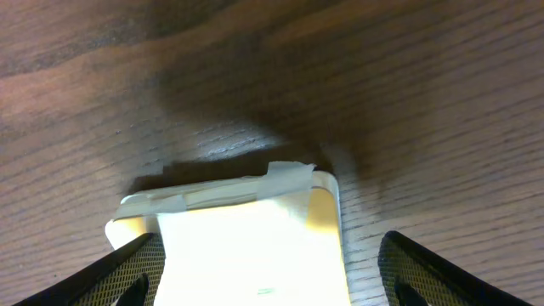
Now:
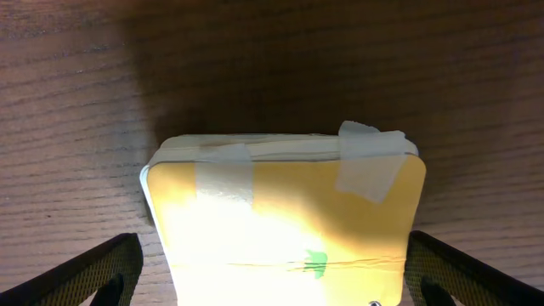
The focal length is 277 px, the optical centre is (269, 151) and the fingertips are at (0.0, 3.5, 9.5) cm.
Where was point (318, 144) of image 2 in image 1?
[242, 188]
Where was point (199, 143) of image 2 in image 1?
[149, 197]
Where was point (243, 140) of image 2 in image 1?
[184, 191]
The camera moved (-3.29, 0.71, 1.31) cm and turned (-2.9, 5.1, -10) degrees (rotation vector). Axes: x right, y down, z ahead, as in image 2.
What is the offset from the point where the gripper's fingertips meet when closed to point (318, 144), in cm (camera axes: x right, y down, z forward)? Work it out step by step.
Same point in image 1: (242, 188)
Lens distortion: small
Corrected for the turn = (242, 188) rotated by (2.9, -5.1, 10) degrees = (212, 167)
Disparity in x = 212 − 318 = -106 px
Pixels from centre = 212 − 269 = -57 px
Depth = (focal length × move right − pixels from centre × move ahead) ÷ disparity = (277 × (-3.29) − (-57) × 1.31) ÷ (-106) = (-911.33 − (-74.67)) ÷ (-106) = -836.66 ÷ (-106) = 7.9 cm
Right of the camera = (x − centre x) × depth ÷ focal length = (318 − 269) × 7.9 ÷ 277 = 1.4 cm
Down from the camera = (y − centre y) × depth ÷ focal length = (144 − 151) × 7.9 ÷ 277 = -0.2 cm
Offset = (right, down, depth) − fingertips = (1.4, -0.2, 7.9) − (0.0, 3.5, 9.5) = (1.4, -3.7, -1.6) cm
If I closed now, would that point be between the fingertips? no
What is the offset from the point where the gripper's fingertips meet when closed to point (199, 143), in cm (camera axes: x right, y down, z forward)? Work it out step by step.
Same point in image 1: (149, 197)
Lens distortion: small
Corrected for the turn = (149, 197) rotated by (2.9, -5.1, 10) degrees = (114, 160)
Disparity in x = 114 − 199 = -85 px
Pixels from centre = 114 − 269 = -155 px
Depth = (focal length × move right − pixels from centre × move ahead) ÷ disparity = (277 × (-3.29) − (-155) × 1.31) ÷ (-85) = (-911.33 − (-203.05)) ÷ (-85) = -708.28 ÷ (-85) = 8.3 cm
Right of the camera = (x − centre x) × depth ÷ focal length = (199 − 269) × 8.3 ÷ 277 = -2.1 cm
Down from the camera = (y − centre y) × depth ÷ focal length = (143 − 151) × 8.3 ÷ 277 = -0.2 cm
Offset = (right, down, depth) − fingertips = (-2.1, -0.2, 8.3) − (0.0, 3.5, 9.5) = (-2.1, -3.7, -1.2) cm
If I closed now, would that point be between the fingertips? no
